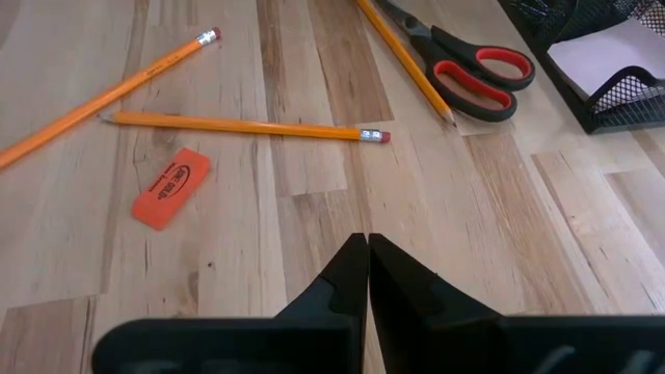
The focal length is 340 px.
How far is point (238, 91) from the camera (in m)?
0.236
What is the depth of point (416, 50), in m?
0.273
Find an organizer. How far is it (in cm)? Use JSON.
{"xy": [624, 107], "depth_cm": 23.3}
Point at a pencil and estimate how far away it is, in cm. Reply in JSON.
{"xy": [123, 117], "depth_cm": 21.2}
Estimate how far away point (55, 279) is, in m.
0.167
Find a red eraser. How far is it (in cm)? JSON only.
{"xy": [160, 201], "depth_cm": 18.8}
